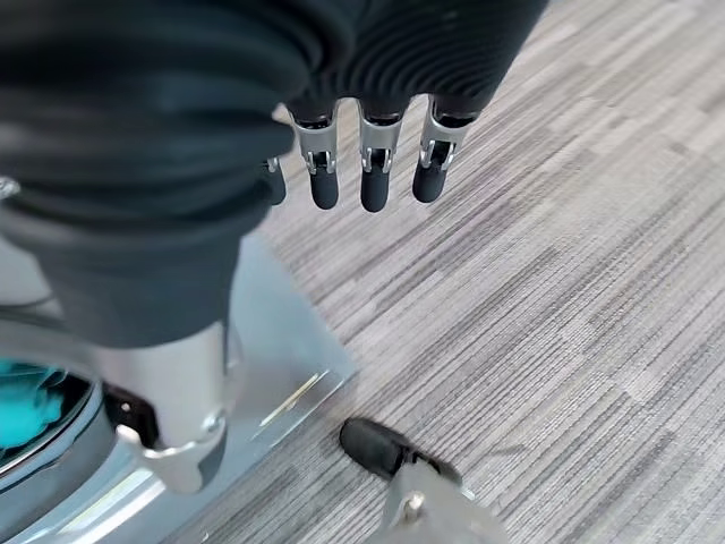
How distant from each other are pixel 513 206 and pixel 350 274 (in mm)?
323

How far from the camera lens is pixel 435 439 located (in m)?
0.529

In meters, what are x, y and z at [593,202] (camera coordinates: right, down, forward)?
(0.439, -0.151, 0.632)

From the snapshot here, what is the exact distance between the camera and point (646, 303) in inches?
21.91

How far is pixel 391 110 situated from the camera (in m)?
0.095

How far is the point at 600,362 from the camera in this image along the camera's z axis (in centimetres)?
53.5

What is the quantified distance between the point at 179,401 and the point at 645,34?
1.142 metres

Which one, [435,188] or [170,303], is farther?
[435,188]

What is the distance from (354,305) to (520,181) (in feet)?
1.283

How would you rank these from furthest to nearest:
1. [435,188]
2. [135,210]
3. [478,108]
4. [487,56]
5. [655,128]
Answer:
[655,128] > [435,188] > [478,108] > [487,56] > [135,210]

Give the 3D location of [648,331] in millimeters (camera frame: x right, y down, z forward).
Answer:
(462, 66, 542)

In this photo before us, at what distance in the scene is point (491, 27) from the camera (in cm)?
7.0

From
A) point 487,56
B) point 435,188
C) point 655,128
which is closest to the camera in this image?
point 487,56

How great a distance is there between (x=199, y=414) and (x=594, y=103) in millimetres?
917

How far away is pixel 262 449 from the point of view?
529mm

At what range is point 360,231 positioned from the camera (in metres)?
0.690

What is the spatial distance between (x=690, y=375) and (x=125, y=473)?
732 mm

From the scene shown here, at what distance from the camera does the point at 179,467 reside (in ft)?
0.371

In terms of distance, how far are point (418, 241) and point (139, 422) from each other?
1.996 ft

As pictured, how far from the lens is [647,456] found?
0.483 meters

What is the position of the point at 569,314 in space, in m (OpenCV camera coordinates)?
(0.356, 0.042, 0.567)

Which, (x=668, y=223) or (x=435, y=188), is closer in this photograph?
(x=435, y=188)

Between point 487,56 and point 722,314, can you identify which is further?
point 722,314
